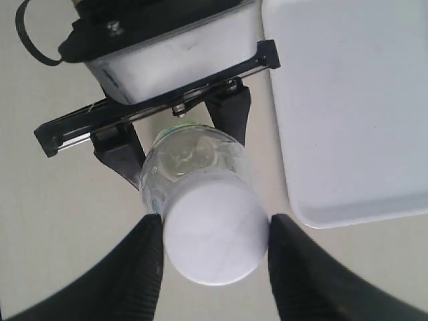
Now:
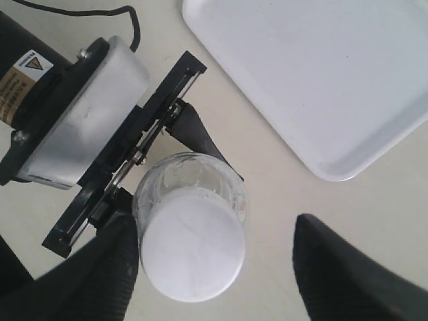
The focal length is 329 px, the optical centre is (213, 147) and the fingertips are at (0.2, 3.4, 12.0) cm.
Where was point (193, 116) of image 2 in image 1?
[246, 101]
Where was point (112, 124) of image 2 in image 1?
[199, 72]
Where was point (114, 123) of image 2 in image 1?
[201, 73]
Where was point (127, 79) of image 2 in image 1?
[243, 38]
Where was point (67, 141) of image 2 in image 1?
[158, 62]
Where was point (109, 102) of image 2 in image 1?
[213, 49]
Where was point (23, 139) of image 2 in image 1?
[116, 31]
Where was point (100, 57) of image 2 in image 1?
[234, 2]
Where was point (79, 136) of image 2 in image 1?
[171, 63]
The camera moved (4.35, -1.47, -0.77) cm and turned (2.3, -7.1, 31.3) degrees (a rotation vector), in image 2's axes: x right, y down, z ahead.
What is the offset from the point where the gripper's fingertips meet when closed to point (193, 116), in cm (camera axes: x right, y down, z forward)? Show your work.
Match in image 1: (246, 101)
Lens distortion: small
Corrected for the turn = (246, 101) rotated by (-2.3, 7.1, -31.3) degrees = (260, 92)
Disparity in x = 260 - 193 = 67 px
Pixels from centre = 260 - 213 = 47 px
Depth = (focal length · move right - pixels from centre · move ahead) / disparity = (329 · 4.35 - 47 · (-0.77)) / 67 = (1431.15 - (-36.19)) / 67 = 1467.34 / 67 = 21.9 cm
Right of the camera = (x - centre x) · depth / focal length = (193 - 213) · 21.9 / 329 = -1.3 cm
Down from the camera = (y - centre y) · depth / focal length = (116 - 147) · 21.9 / 329 = -2.1 cm
Offset = (right, down, depth) - fingertips = (-1.3, -2.1, 21.9) - (0.2, 3.4, 12.0) = (-1.5, -5.5, 9.9) cm
Would closing now pinch that exact spot? no
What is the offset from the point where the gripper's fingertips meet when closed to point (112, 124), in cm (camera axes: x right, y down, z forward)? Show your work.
Match in image 1: (199, 72)
Lens distortion: small
Corrected for the turn = (199, 72) rotated by (-2.3, 7.1, -31.3) degrees = (205, 93)
Disparity in x = 205 - 112 = 93 px
Pixels from centre = 205 - 213 = -8 px
Depth = (focal length · move right - pixels from centre · move ahead) / disparity = (329 · 4.35 - (-8) · (-0.77)) / 93 = (1431.15 - 6.16) / 93 = 1424.99 / 93 = 15.3 cm
Right of the camera = (x - centre x) · depth / focal length = (112 - 213) · 15.3 / 329 = -4.7 cm
Down from the camera = (y - centre y) · depth / focal length = (124 - 147) · 15.3 / 329 = -1.1 cm
Offset = (right, down, depth) - fingertips = (-4.7, -1.1, 15.3) - (0.2, 3.4, 12.0) = (-4.9, -4.5, 3.3) cm
Would closing now pinch that exact spot? no
